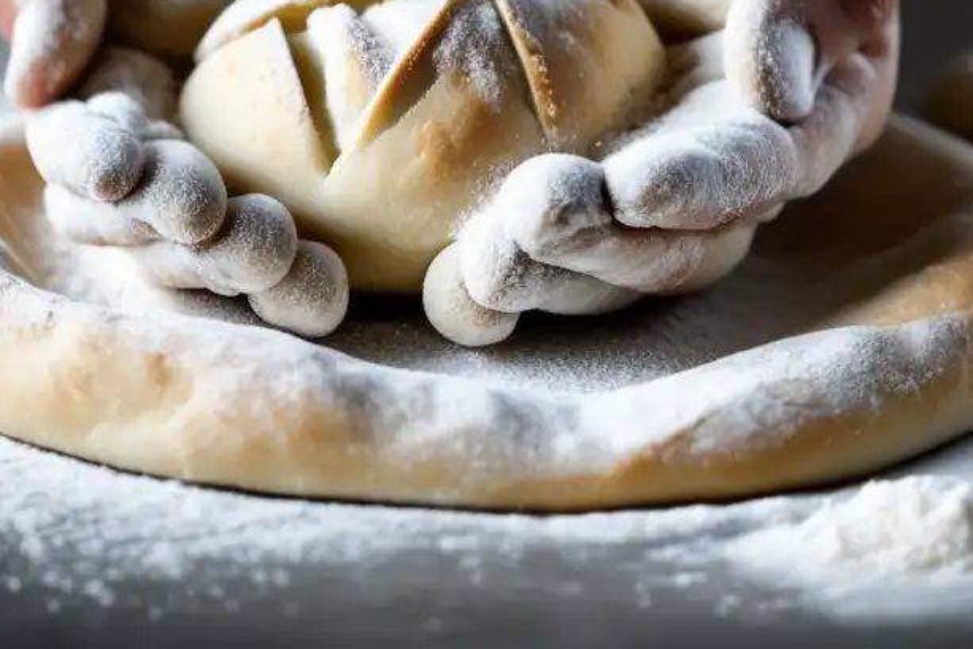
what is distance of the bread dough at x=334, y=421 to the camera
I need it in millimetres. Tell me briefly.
The bread dough at x=334, y=421 sits 640 mm from the camera.
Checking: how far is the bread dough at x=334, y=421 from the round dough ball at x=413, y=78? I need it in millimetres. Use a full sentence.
The vector from the bread dough at x=334, y=421 to the round dough ball at x=413, y=78 has a length of 87 mm.
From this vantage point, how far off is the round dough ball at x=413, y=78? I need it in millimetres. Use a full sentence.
Relative to the camera, the round dough ball at x=413, y=78 sits at a depth of 687 mm.
